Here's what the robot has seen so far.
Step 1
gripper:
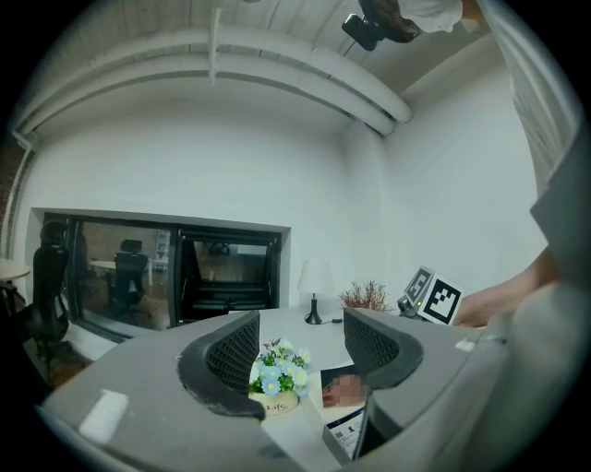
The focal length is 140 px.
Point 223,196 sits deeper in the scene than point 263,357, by 660 mm.
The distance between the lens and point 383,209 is 943 mm.
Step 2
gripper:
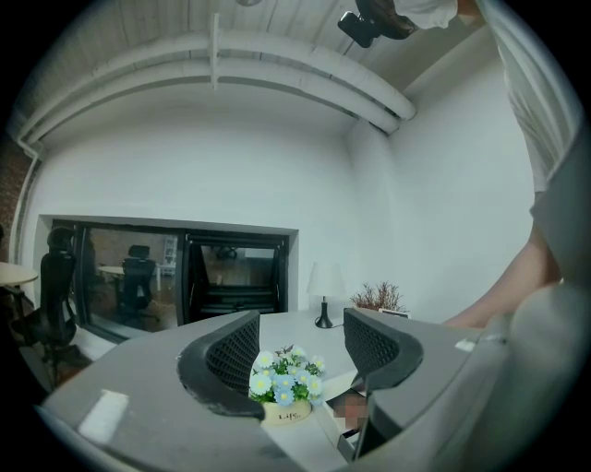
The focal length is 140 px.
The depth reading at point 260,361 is 215 mm.
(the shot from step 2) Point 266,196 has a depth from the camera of 996 mm.
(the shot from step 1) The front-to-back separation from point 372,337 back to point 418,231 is 769 mm.
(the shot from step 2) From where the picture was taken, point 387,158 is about 995 mm away.
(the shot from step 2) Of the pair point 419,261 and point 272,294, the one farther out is point 272,294.
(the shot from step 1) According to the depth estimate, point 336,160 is 1318 mm from the camera.
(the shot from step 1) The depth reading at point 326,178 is 1233 mm.
